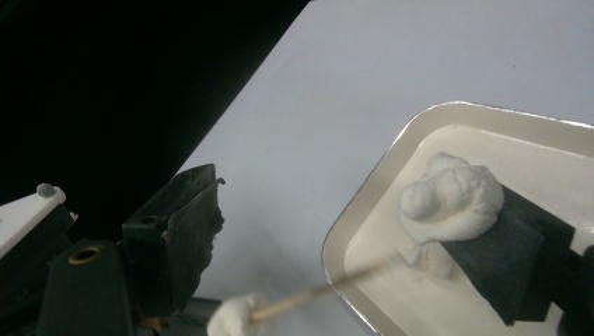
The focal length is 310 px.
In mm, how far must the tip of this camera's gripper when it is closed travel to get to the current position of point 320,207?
151

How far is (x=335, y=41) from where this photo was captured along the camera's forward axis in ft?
1.253

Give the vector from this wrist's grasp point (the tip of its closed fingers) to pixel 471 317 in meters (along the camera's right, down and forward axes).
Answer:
(0.082, 0.071, 0.044)

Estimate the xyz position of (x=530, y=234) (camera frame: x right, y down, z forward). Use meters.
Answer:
(0.050, 0.014, 0.064)

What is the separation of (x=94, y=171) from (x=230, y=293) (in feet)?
2.932

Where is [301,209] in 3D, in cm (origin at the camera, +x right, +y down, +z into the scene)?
(0.5, 3.7, 27.3)

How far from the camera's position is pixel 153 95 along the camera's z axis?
2.803 ft

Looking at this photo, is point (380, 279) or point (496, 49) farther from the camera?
point (496, 49)

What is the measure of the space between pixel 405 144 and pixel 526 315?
0.542 ft

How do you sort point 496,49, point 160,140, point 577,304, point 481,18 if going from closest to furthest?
point 577,304
point 496,49
point 481,18
point 160,140

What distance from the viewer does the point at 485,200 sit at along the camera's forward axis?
0.073m

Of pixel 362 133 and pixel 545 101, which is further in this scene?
pixel 362 133

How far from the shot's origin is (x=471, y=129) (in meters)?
0.208

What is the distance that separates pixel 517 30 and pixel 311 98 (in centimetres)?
19.4

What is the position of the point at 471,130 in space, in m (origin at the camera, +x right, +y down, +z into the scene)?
(0.120, -0.025, 0.207)

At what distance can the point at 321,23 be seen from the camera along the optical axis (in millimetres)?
430

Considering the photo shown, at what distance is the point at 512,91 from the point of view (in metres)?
0.206

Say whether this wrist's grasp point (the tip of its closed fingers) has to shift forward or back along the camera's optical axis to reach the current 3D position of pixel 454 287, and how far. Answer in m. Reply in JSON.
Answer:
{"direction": "forward", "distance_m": 0.055}

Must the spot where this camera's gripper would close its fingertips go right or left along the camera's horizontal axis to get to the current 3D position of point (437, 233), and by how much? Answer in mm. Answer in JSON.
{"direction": "right", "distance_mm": 29}

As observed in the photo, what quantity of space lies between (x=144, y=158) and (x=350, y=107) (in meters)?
0.835

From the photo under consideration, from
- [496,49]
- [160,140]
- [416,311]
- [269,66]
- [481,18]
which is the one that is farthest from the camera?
[160,140]

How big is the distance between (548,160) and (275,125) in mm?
265

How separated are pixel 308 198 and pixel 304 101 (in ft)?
0.439

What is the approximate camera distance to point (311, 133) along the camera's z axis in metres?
0.318

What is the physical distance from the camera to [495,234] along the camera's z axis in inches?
2.90

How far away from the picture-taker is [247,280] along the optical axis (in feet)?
0.887
